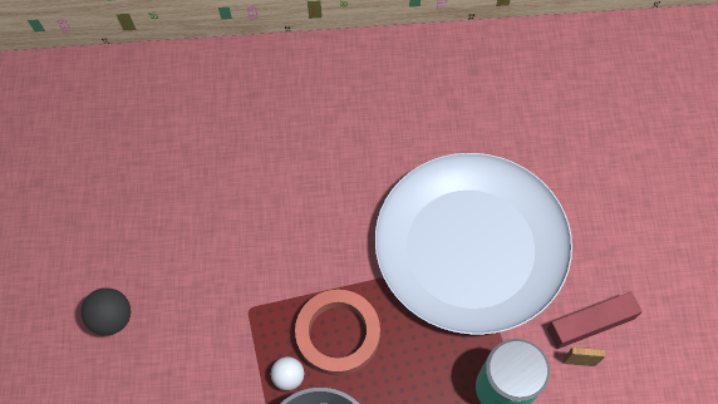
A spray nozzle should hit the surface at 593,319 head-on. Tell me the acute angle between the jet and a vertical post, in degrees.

0

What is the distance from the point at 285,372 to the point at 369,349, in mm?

113

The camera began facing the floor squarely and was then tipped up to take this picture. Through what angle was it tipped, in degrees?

25

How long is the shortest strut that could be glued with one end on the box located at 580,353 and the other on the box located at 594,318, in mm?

12

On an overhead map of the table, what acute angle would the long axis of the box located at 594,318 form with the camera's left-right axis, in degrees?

21

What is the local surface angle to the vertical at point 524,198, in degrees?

66

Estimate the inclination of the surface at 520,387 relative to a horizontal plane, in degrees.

0

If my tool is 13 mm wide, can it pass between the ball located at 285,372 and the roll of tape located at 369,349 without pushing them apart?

No.

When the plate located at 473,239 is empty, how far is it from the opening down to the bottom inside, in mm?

29

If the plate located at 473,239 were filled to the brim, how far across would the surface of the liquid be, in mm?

259

